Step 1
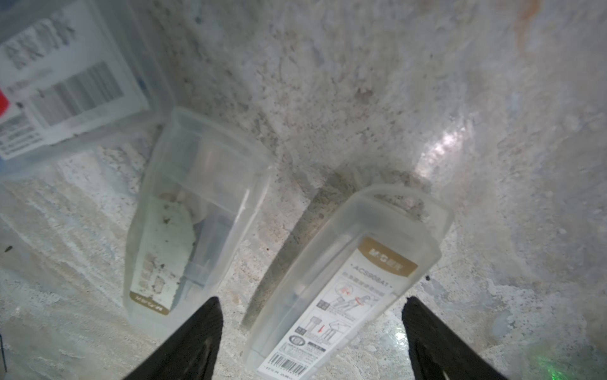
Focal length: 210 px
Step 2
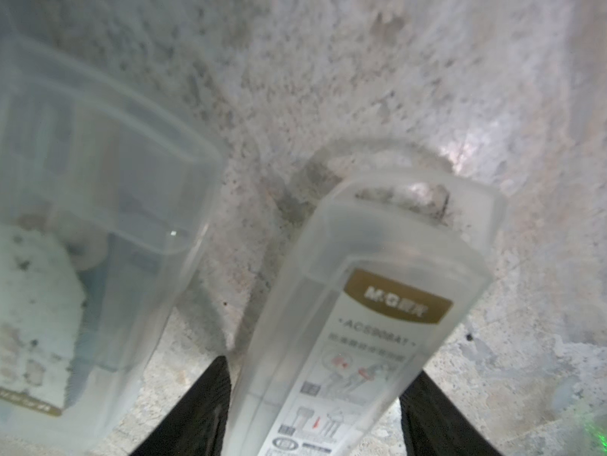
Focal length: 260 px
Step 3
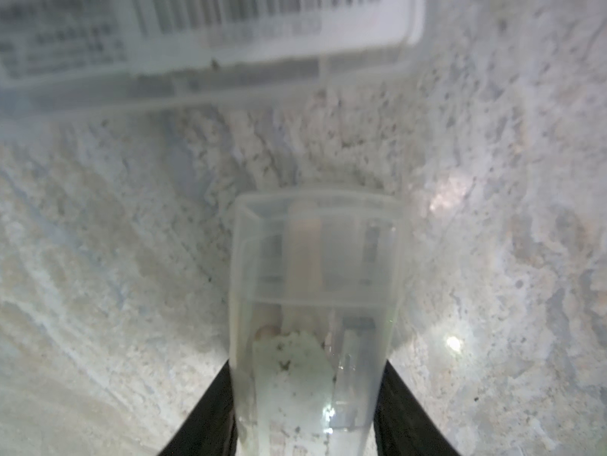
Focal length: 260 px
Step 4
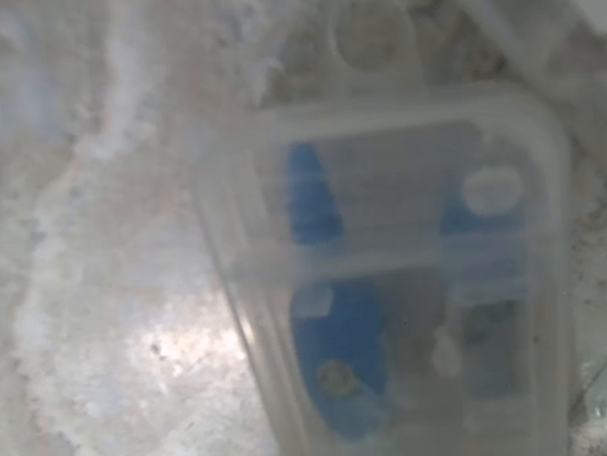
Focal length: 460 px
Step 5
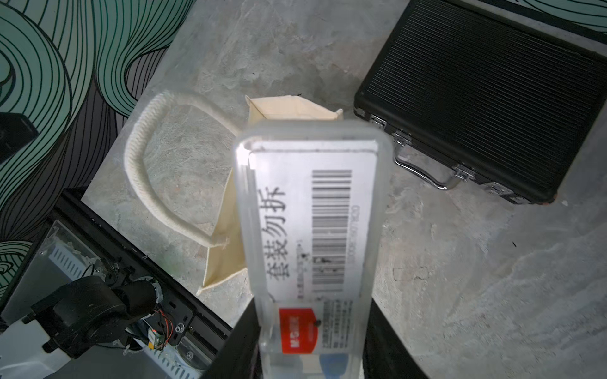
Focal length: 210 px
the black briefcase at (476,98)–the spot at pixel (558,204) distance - 21 centimetres
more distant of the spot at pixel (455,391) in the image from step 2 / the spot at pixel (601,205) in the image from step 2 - the spot at pixel (455,391) in the image from step 2
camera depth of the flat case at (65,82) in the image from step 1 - 7 centimetres
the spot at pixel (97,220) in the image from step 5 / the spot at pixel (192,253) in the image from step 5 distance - 24 centimetres
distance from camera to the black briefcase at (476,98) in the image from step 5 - 32 centimetres
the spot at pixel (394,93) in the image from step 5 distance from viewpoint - 34 centimetres
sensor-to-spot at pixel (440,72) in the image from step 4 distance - 6 centimetres
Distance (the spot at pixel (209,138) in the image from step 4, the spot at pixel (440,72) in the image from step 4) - 3 centimetres
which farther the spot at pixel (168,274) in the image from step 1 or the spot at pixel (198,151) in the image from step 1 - the spot at pixel (168,274) in the image from step 1
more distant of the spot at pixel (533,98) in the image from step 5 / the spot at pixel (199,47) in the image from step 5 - the spot at pixel (199,47) in the image from step 5
